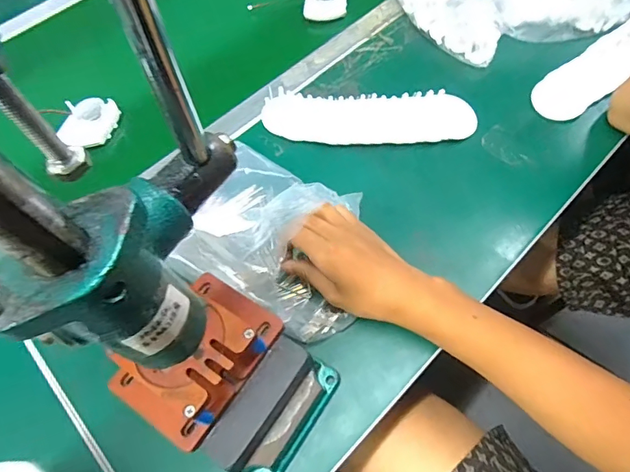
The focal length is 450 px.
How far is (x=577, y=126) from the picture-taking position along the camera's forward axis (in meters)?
0.496

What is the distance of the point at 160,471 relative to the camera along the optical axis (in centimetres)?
39.7

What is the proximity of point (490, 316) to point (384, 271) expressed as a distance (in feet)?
0.324

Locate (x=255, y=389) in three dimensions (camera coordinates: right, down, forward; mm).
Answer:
(-43, 119, 359)

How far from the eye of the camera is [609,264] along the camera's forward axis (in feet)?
2.024

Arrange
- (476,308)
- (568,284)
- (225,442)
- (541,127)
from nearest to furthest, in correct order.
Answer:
(225,442), (476,308), (541,127), (568,284)

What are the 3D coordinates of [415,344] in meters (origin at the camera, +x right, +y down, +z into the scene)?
(0.094, 0.099, 0.404)

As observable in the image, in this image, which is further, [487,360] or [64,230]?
[487,360]

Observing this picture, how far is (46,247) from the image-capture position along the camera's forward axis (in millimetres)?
166

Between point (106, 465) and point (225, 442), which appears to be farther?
point (106, 465)

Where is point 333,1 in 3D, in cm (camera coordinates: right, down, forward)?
(3.1, -34.0, 64.6)

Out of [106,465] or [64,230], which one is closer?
[64,230]

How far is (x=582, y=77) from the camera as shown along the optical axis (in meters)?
0.515

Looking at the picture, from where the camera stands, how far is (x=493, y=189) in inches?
18.65

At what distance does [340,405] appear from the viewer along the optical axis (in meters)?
0.395

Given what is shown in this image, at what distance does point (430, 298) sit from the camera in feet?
1.247

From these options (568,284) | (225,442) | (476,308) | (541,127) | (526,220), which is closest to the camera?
(225,442)

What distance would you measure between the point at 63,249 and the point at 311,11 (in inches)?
23.05

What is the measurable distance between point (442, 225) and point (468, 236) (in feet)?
0.096

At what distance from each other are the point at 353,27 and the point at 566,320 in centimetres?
90.9

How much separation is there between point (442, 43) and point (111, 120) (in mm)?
440

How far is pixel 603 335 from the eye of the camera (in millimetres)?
1079

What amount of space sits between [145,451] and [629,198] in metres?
0.724
